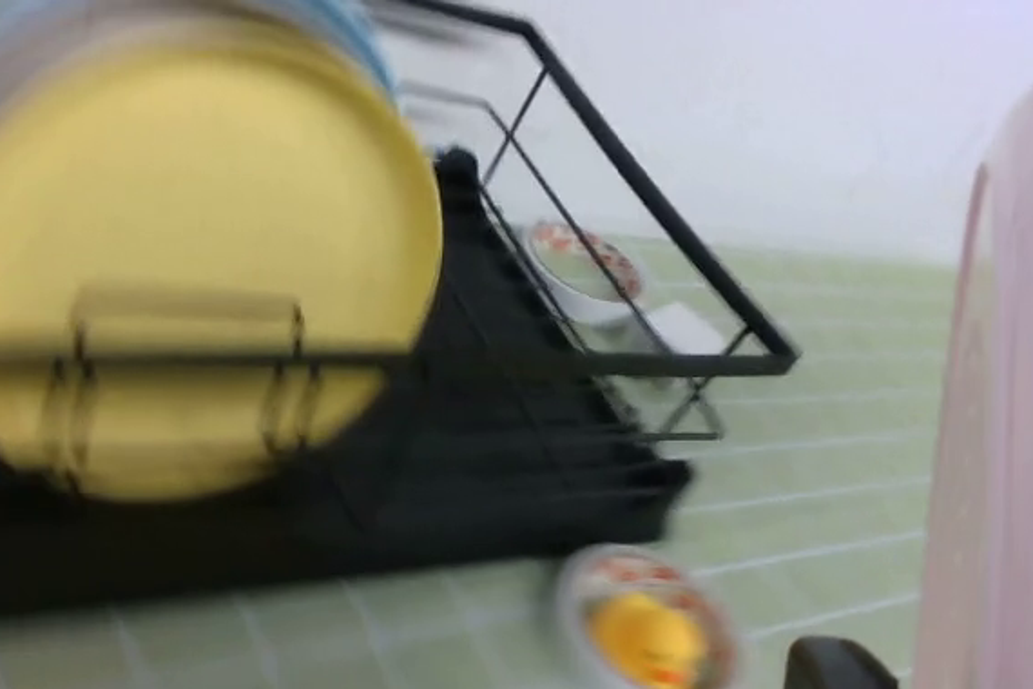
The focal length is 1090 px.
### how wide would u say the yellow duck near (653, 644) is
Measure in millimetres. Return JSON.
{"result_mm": 54}

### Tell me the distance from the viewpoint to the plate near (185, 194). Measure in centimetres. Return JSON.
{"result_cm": 40.2}

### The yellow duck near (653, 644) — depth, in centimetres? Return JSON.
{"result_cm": 49.4}

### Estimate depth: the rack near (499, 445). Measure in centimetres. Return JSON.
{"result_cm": 56.3}

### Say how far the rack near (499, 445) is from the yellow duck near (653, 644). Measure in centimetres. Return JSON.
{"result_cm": 13.3}

